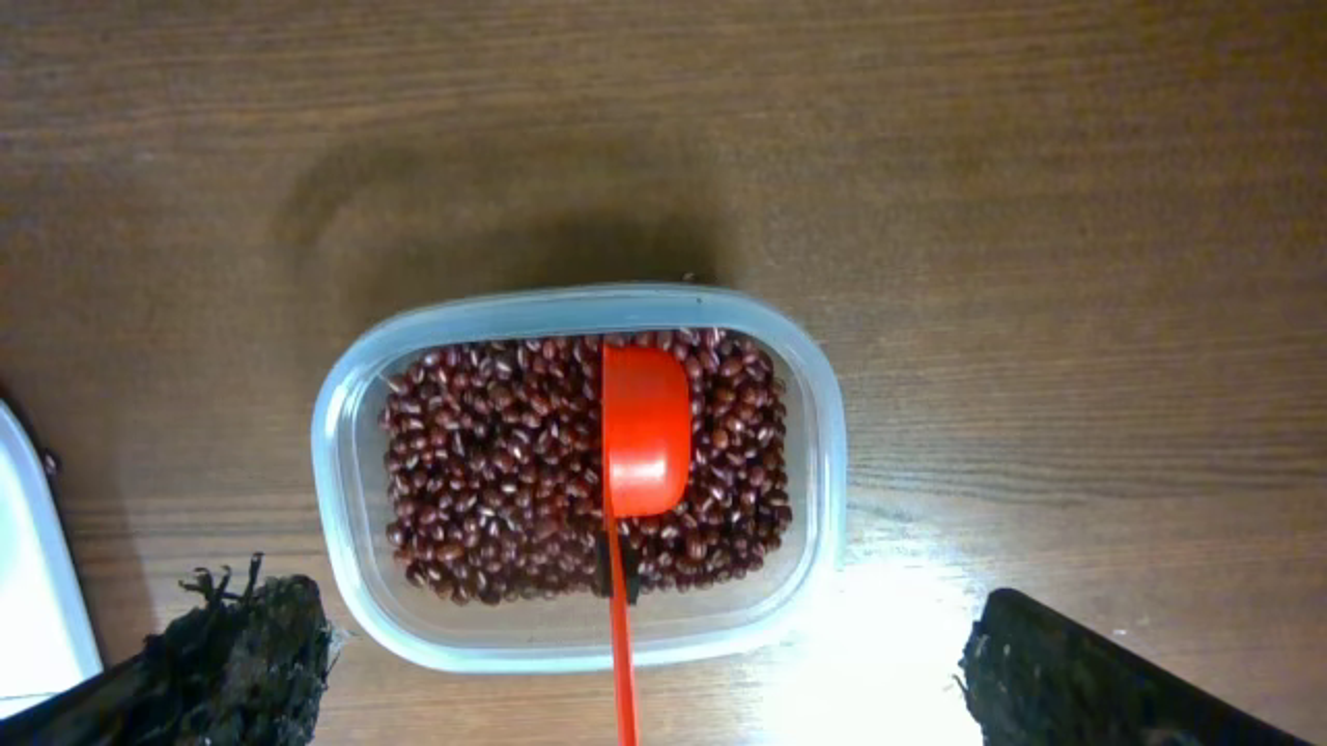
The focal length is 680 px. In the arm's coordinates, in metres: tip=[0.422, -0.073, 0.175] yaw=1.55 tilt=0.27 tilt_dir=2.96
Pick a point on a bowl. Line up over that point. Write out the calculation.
Bowl: pixel (542, 635)
Where the gripper would land: (642, 427)
Gap right in the picture ≈ -0.032 m
Gap up in the picture ≈ -0.073 m
Picture right, in the arm's axes = (cos(yaw), sin(yaw)) = (cos(1.55), sin(1.55)) = (0.021, 1.000)
Picture up, in the arm's axes = (-sin(yaw), cos(yaw)) = (-1.000, 0.021)
Move = gap right × picture right + gap up × picture up = -0.032 × (0.021, 1.000) + (-0.073) × (-1.000, 0.021) = (0.072, -0.034) m
New position = tip + move = (0.422, -0.073) + (0.072, -0.034) = (0.494, -0.107) m
Distance to move = √(0.072² + (-0.034)²) = 0.080 m
Lined up to begin with (within 0.02 m)? 0.080 ≥ 0.02, so no
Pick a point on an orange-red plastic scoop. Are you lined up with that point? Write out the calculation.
Orange-red plastic scoop: pixel (647, 394)
Where the gripper would land: (642, 427)
Gap right in the picture ≈ 0.002 m
Gap up in the picture ≈ 0.009 m
Picture right, in the arm's axes = (cos(yaw), sin(yaw)) = (cos(1.55), sin(1.55)) = (0.021, 1.000)
Picture up, in the arm's axes = (-sin(yaw), cos(yaw)) = (-1.000, 0.021)
Move = gap right × picture right + gap up × picture up = 0.002 × (0.021, 1.000) + 0.009 × (-1.000, 0.021) = (-0.009, 0.002) m
New position = tip + move = (0.422, -0.073) + (-0.009, 0.002) = (0.413, -0.071) m
Distance to move = √((-0.009)² + 0.002²) = 0.009 m
Lined up (within 0.02 m)? 0.009 < 0.02, so yes
